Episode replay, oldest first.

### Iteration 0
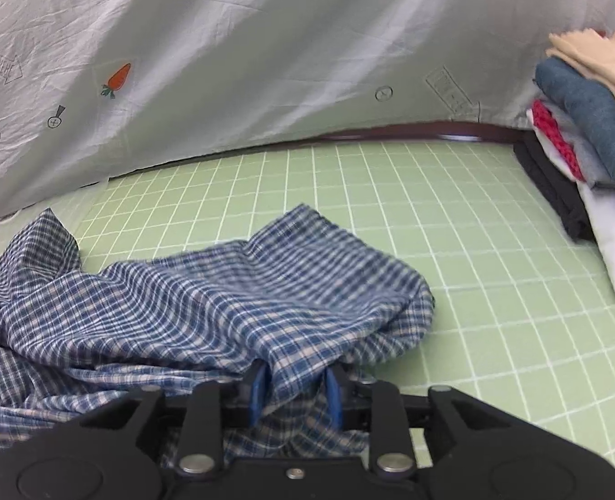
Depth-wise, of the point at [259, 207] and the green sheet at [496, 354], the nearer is the green sheet at [496, 354].

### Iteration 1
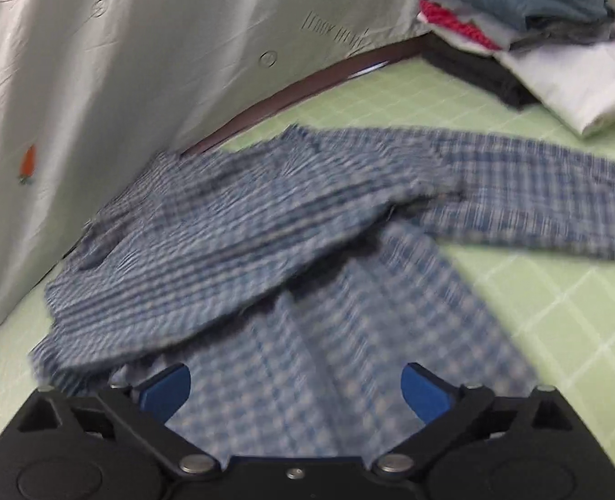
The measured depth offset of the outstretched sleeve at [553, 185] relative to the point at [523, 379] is 0.07 m.
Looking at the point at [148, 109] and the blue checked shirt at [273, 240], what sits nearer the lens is the blue checked shirt at [273, 240].
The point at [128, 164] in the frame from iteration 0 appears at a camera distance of 0.53 m.
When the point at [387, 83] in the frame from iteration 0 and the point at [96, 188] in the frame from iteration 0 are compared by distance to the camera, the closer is the point at [387, 83] in the frame from iteration 0.
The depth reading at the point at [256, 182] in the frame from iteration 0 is 0.46 m.
